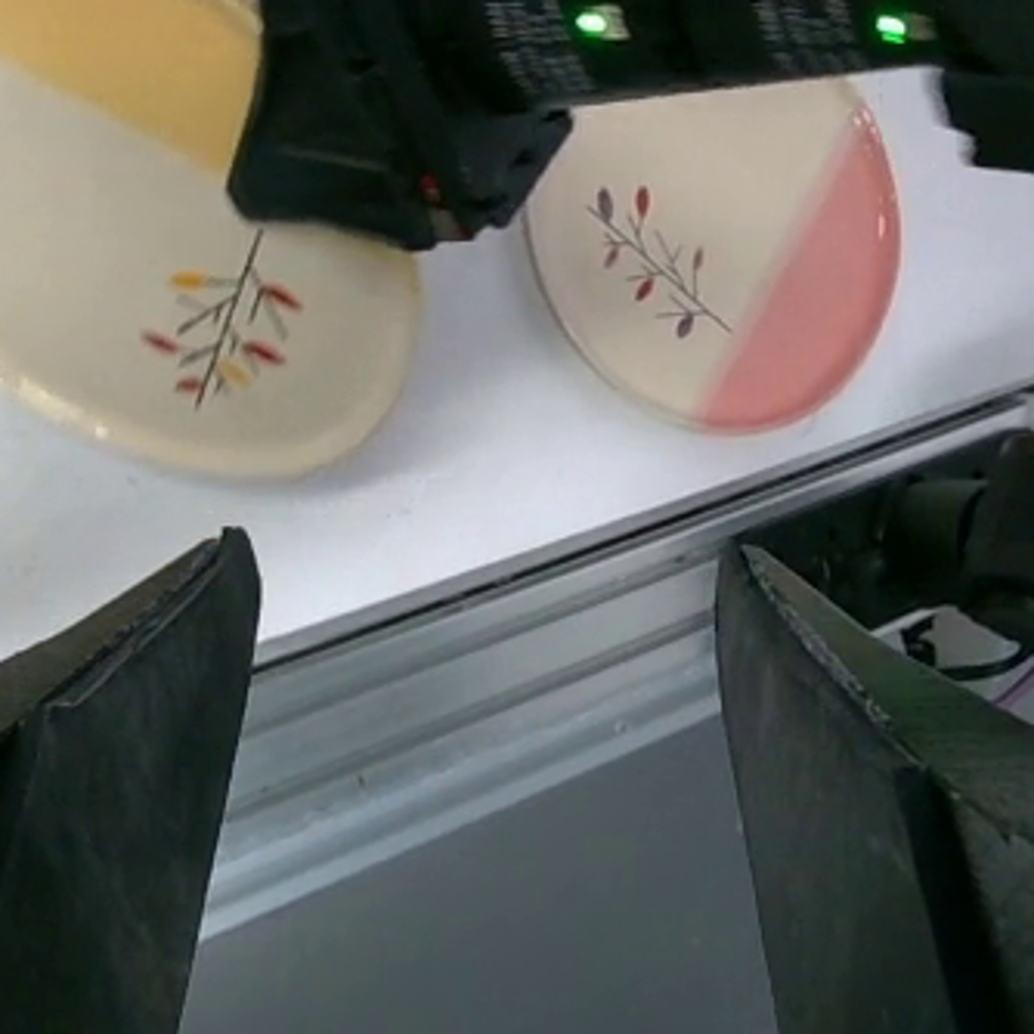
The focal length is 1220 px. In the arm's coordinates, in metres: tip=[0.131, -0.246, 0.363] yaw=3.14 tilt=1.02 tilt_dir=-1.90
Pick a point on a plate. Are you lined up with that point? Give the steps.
Plate: at (23, 75)
Going straight down, the gripper lands at: (93, 515)
Gap right in the picture: about -0.039 m
Gap up in the picture: about 0.126 m
Picture right, in the arm's axes = (cos(yaw), sin(yaw)) = (cos(3.14), sin(3.14)) = (-1.000, 0.002)
Picture up, in the arm's axes = (-sin(yaw), cos(yaw)) = (-0.002, -1.000)
Move = gap right * picture right + gap up * picture up = -0.039 * (-1.000, 0.002) + 0.126 * (-0.002, -1.000) = (0.039, -0.126) m
Target = tip + move = (0.131, -0.246) + (0.039, -0.126) = (0.170, -0.372) m
Distance to move = sqrt(0.039^2 + (-0.126)^2) = 0.132 m
Lined up (within 0.02 m)? 0.132 >= 0.02, so no
